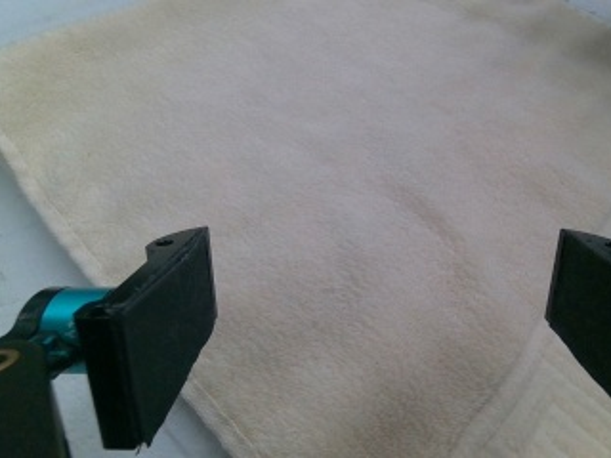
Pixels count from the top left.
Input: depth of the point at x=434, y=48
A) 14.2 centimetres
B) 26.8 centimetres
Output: B
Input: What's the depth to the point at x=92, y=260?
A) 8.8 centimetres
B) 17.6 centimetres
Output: B
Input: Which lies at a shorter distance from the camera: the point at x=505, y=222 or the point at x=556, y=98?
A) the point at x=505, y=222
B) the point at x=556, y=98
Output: A
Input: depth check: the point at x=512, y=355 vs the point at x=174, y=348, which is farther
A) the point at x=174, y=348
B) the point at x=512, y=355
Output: B
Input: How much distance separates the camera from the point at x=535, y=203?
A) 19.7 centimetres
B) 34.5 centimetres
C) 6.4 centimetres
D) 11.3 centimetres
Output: A
